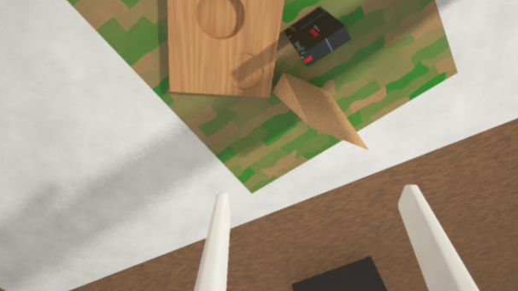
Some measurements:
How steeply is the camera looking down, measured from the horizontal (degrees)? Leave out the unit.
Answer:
56
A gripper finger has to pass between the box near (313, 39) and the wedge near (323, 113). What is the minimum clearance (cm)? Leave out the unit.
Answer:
3.8
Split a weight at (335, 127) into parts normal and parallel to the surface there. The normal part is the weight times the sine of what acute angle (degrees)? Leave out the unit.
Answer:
0
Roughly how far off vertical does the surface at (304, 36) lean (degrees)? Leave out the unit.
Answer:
0
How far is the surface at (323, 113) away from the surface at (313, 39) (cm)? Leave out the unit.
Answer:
7.7
